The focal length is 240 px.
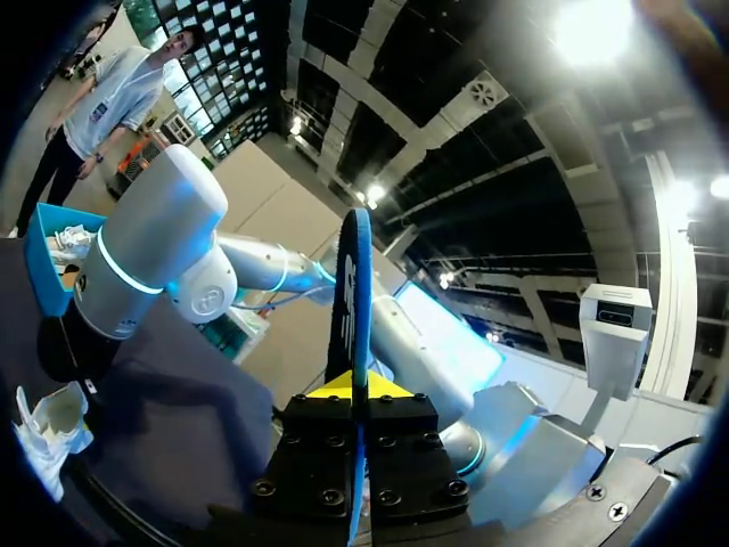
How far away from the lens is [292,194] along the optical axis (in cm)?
223.9

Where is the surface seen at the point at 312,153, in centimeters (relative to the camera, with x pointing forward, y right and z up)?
(705.7, -163.8, 414.4)

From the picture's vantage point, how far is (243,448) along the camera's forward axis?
50.5 cm

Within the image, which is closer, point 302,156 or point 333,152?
point 333,152

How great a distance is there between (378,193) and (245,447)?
22.413 ft

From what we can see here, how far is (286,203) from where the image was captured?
221.5 centimetres

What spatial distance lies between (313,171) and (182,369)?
7969mm

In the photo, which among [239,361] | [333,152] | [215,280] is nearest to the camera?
[215,280]

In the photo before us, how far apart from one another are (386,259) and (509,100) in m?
3.311

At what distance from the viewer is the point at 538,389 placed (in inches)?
76.88

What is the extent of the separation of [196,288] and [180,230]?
89 millimetres

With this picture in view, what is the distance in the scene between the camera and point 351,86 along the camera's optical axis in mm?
4021

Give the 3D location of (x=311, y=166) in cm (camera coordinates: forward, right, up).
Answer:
(739.5, -171.7, 378.6)

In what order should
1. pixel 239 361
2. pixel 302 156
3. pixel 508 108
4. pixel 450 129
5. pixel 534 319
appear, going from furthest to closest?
pixel 302 156 > pixel 534 319 > pixel 450 129 > pixel 508 108 > pixel 239 361

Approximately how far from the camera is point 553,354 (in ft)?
17.982

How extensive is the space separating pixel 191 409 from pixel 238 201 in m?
2.149

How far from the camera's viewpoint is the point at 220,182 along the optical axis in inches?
81.50

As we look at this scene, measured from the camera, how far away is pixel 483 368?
1656mm

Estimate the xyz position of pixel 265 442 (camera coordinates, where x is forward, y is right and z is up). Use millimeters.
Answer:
(616, -319, -541)

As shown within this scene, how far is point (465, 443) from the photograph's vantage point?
35.7 cm

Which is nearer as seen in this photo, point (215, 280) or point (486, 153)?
point (215, 280)

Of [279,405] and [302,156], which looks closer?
[279,405]

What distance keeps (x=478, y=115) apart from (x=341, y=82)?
3.177 metres
